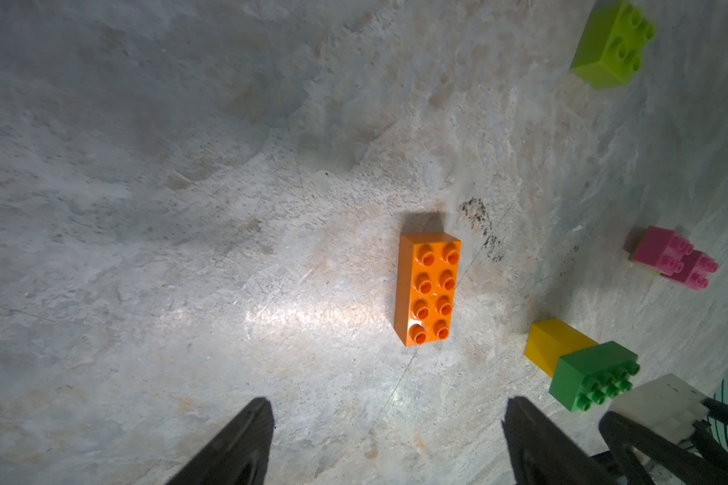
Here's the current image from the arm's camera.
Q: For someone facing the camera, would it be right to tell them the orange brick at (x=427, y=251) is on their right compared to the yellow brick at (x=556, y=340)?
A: yes
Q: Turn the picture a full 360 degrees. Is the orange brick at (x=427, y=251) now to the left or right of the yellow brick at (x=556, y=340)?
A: left
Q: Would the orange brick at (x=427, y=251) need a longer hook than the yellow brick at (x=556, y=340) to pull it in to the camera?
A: no
